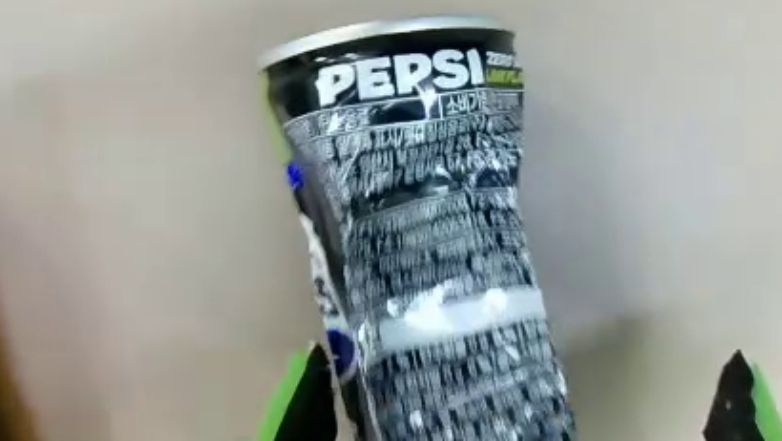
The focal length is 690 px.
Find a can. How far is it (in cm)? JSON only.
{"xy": [397, 115], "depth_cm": 11.1}
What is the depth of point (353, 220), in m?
0.115
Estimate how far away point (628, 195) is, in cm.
16.5
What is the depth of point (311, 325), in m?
0.163
